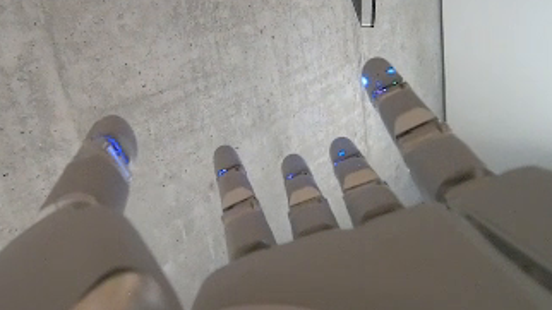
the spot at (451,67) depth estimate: 2.241 m
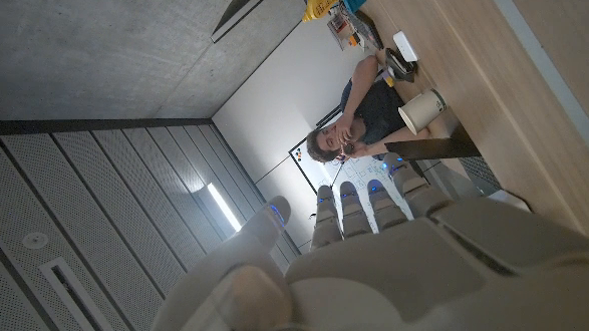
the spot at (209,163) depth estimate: 2.214 m
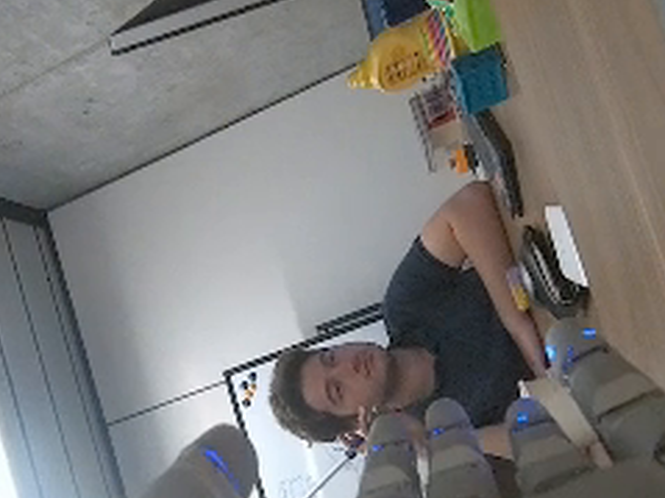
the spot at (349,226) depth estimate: 2.402 m
